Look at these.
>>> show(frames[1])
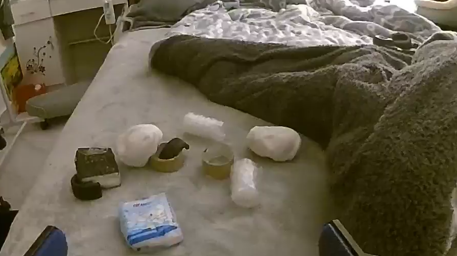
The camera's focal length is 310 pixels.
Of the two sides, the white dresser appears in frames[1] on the left.
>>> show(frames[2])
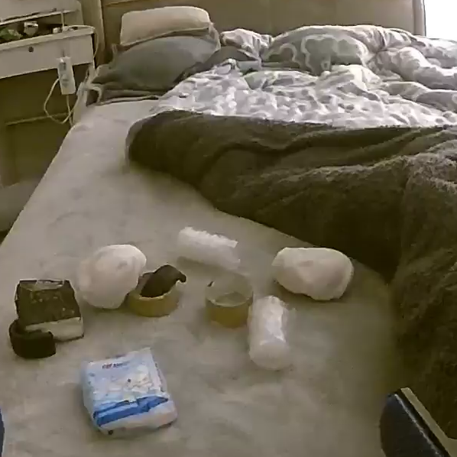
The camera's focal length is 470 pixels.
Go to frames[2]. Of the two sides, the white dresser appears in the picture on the left.
